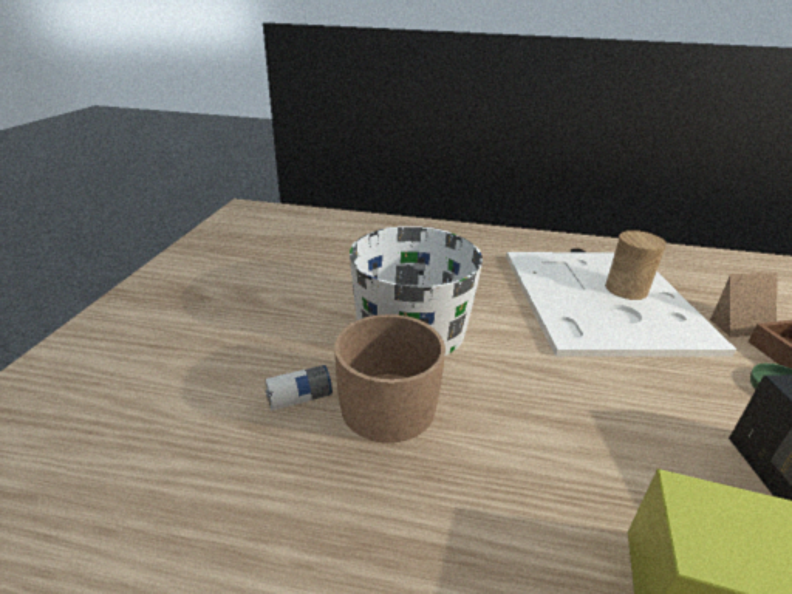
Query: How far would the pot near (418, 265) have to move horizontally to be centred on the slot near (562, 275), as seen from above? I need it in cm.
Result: Approx. 21.2 cm
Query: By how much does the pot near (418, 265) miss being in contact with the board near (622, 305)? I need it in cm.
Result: Approx. 8.0 cm
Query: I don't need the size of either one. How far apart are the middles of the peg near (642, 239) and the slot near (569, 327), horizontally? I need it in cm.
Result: Approx. 12.0 cm
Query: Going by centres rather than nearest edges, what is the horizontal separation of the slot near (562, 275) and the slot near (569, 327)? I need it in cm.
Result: Approx. 11.2 cm
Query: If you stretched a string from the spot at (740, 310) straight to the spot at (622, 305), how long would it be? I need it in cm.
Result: Approx. 11.2 cm
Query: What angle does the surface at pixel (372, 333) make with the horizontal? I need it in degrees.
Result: Approx. 89 deg
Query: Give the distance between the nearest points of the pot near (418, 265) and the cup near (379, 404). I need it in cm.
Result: Approx. 1.3 cm
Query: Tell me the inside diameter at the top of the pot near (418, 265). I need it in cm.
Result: Approx. 12.0 cm
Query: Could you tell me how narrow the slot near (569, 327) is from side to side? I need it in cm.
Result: Approx. 2.0 cm
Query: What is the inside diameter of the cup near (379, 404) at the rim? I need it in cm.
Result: Approx. 7.8 cm
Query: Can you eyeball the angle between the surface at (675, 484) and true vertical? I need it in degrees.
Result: Approx. 90 deg
